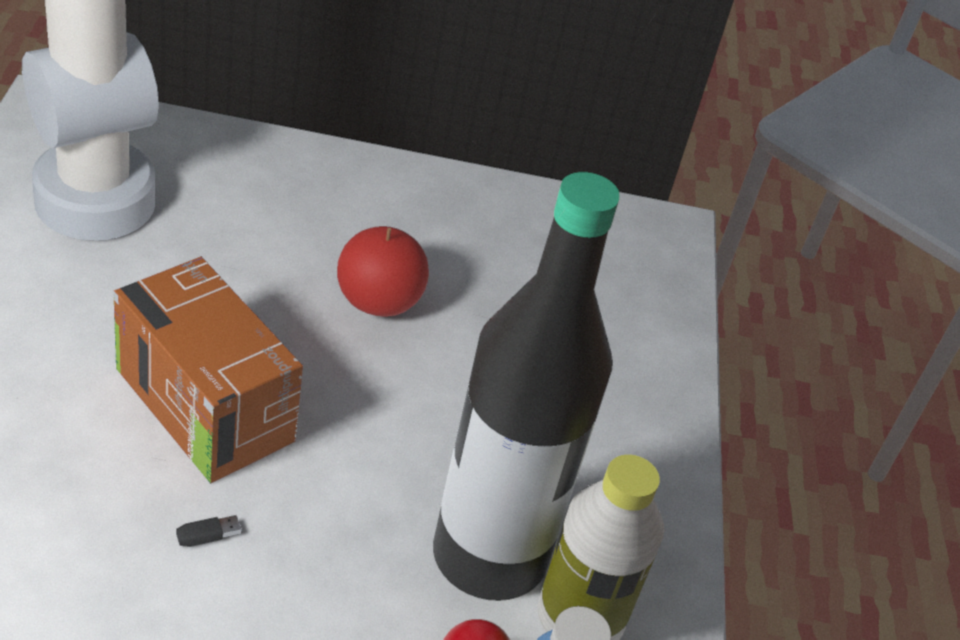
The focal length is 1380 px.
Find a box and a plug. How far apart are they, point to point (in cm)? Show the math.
Box: at (206, 367), depth ~ 86.3 cm
Plug: at (207, 530), depth ~ 85.6 cm
Difference across the image ~ 10.1 cm
Depth difference = 86.3 - 85.6 = 0.7 cm
Straight-line distance = sqrt(difference across the image**2 + depth difference**2) = sqrt(10.1**2 + 0.7**2) = 10.1 cm
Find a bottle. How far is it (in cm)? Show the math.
Position in the image: (530, 408)
Edge pixels: (473, 365), (599, 406)
Apparent size = sqrt((599 - 473)**2 + (406 - 365)**2) = 133 px
Physical size ~ 7.2 cm
Depth = focal length * physical size / apparent size = 1380 * 7.2 / 133 = 74.7 cm
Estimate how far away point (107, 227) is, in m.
1.028
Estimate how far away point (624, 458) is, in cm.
78.1
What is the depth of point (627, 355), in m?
1.041
